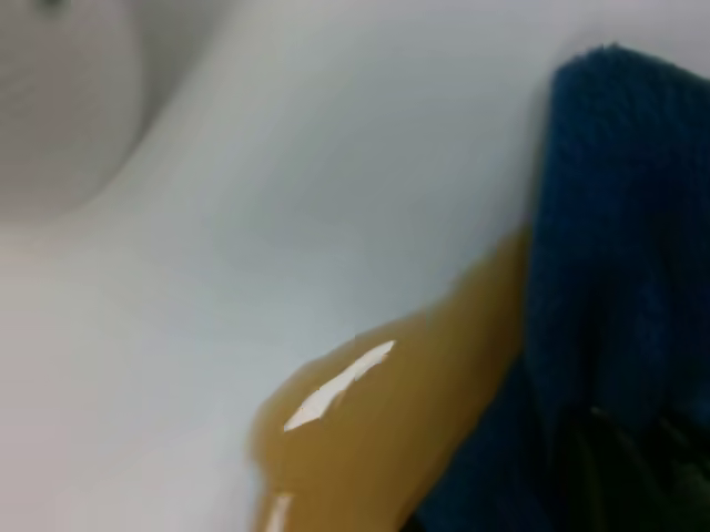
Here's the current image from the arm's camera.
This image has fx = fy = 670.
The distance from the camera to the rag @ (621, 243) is 128 mm.
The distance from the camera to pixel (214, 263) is 131 mm.
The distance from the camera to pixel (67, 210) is 131 mm.
